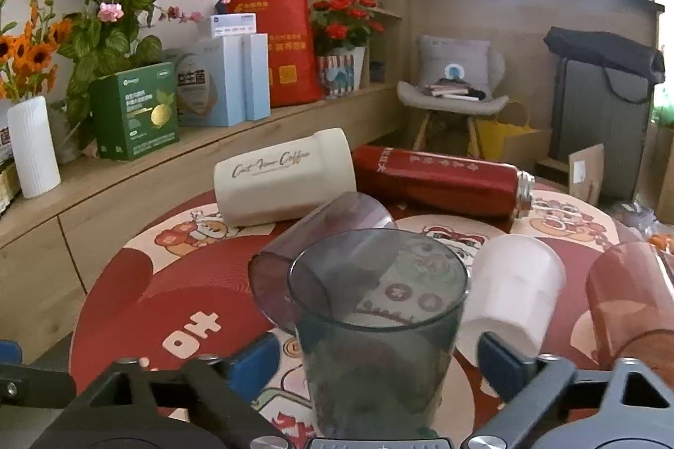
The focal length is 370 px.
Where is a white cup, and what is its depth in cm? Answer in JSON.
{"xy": [510, 295], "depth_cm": 18.9}
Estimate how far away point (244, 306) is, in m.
0.255
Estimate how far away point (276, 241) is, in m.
0.217
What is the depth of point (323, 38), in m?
1.189
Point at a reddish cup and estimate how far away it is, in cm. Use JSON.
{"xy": [644, 305], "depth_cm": 16.7}
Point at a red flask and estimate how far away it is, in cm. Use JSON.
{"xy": [441, 184], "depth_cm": 37.3}
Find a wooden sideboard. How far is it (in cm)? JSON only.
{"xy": [75, 201], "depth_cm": 48.9}
